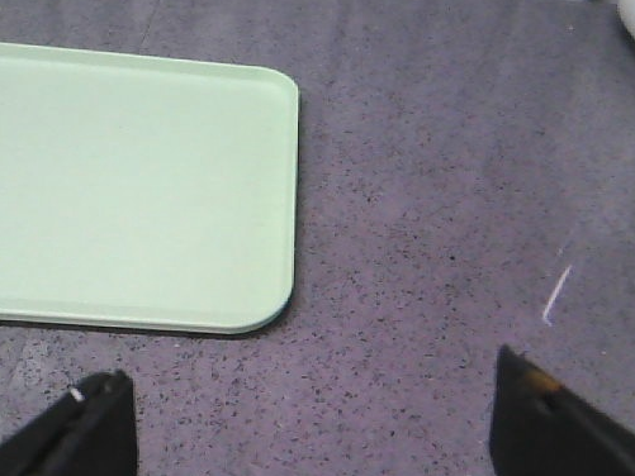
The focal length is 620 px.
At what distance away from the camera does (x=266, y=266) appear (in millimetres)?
366

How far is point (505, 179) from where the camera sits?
1.492ft

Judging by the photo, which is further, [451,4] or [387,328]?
[451,4]

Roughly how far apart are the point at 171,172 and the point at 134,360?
0.149 metres

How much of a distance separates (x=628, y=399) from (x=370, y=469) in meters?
0.144

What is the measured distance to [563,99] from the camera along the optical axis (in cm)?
54.4

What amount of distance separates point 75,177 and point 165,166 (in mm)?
58

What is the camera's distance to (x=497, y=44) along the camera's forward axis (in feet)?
1.986

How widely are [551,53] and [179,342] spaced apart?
0.465 m

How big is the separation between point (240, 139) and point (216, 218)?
85 millimetres

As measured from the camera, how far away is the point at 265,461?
0.284 metres

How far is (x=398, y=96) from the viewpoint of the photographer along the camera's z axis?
1.710 feet

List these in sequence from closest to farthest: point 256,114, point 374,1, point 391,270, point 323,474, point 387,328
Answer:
point 323,474 < point 387,328 < point 391,270 < point 256,114 < point 374,1

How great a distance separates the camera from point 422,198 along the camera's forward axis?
430 mm

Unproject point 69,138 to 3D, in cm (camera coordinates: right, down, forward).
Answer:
(-17.3, -6.9, 43.1)

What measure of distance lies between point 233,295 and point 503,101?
310mm

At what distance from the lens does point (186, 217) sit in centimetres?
38.9

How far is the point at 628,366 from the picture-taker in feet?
1.132

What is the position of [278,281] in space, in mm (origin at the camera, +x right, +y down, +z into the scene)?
(-23, 25, 357)

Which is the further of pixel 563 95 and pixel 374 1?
pixel 374 1

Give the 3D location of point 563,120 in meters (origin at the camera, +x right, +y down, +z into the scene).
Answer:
(0.200, -0.095, 0.519)

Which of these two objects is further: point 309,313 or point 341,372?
point 309,313

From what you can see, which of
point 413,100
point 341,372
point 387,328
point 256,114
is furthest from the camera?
point 413,100
